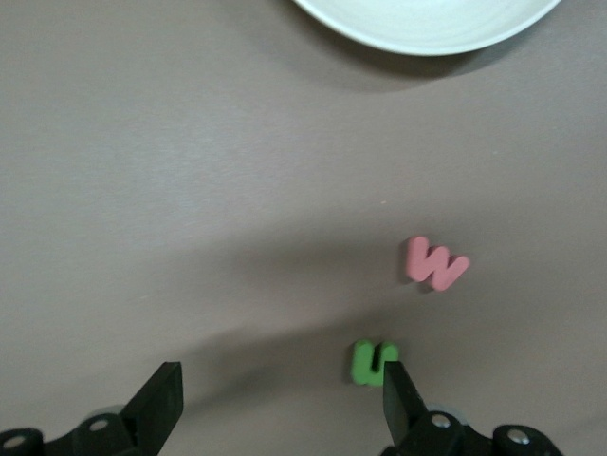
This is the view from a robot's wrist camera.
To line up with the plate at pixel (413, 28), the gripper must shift right.
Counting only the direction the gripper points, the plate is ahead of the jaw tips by 45 mm.
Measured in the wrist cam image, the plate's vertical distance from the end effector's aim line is 167 mm up.
